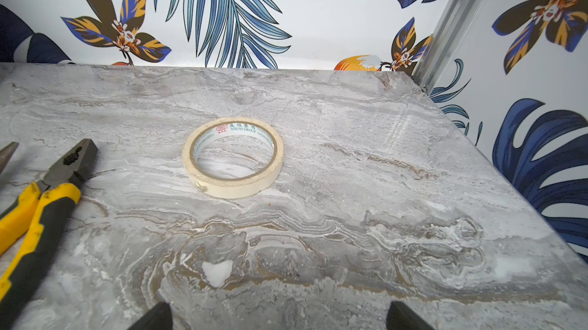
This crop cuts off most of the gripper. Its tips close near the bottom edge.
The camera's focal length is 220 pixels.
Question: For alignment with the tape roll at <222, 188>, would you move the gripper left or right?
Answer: left

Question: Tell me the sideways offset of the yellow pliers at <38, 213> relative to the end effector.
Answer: left 0.179 m

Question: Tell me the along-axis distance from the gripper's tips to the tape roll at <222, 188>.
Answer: roughly 0.109 m

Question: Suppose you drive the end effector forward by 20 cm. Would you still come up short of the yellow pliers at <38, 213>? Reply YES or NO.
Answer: NO

